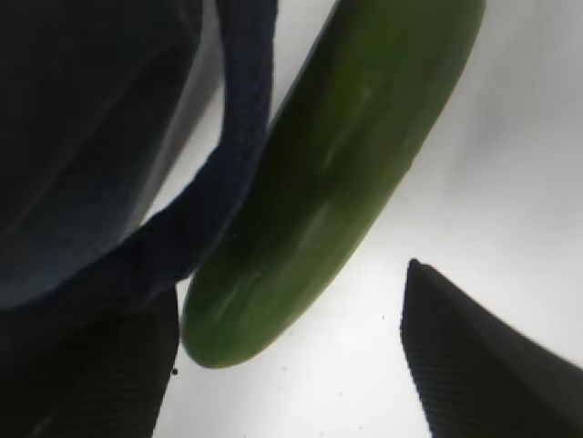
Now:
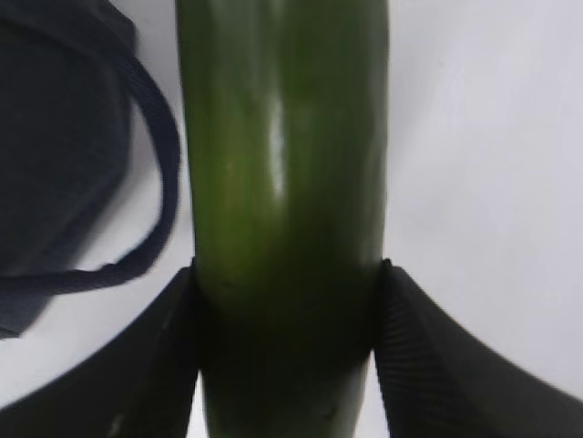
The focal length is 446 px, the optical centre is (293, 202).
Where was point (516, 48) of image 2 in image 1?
out of view
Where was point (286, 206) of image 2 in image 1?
moved
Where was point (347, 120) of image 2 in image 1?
moved
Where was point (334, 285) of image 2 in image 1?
moved
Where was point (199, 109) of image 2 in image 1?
moved
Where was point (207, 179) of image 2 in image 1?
moved
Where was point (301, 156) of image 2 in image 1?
moved
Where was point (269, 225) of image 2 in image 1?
moved
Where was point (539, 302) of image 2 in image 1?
out of view
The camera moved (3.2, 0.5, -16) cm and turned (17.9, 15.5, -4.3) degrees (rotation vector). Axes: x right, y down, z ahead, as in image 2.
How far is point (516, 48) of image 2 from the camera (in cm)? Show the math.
Same point in image 1: out of view, so can't triangulate
Estimated depth ≈ 34.3 cm
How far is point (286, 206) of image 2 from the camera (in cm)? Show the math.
Same point in image 1: it moved, so can't triangulate
Estimated depth ≈ 8.8 cm
